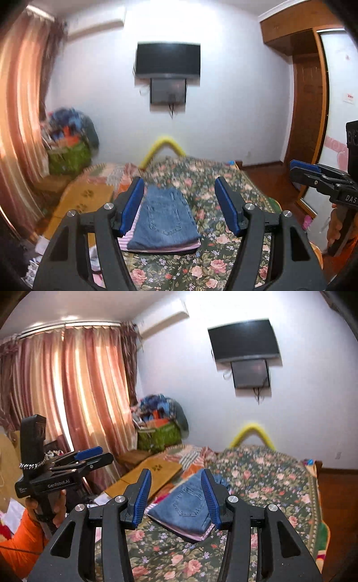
Need to know the nearer one: the flowered bed located at (206, 209) or the folded jeans located at (164, 221).
The folded jeans.
Tell me the distance from the camera to the striped pink cloth located at (125, 242).
1.2 feet.
Depth to point (163, 110), please.
5.1 feet.
Give me the range from the camera to point (156, 119).
5.1 feet.
What's the 3D distance the folded jeans located at (164, 221) to point (163, 110)?
4.3 feet.
am i right that point (147, 214) is further from camera than point (83, 60)
Reply YES or NO.
NO.
Say the depth of point (79, 99).
4.4 feet.
Which of the two, point (254, 148) or point (218, 65), is further from the camera?
Point (254, 148).
